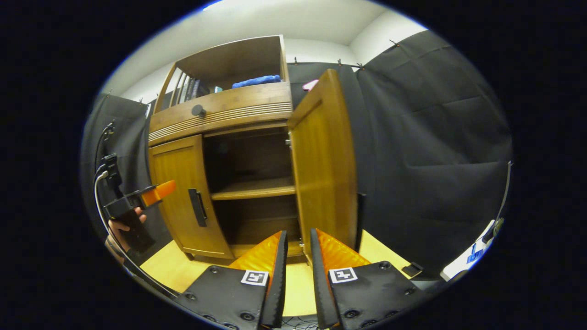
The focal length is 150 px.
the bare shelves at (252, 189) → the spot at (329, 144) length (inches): 14.1
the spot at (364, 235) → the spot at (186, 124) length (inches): 34.5
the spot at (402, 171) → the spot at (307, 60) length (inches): 43.3
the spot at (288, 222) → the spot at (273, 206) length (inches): 5.2
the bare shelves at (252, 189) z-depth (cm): 45.2
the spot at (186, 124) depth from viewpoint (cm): 31.7
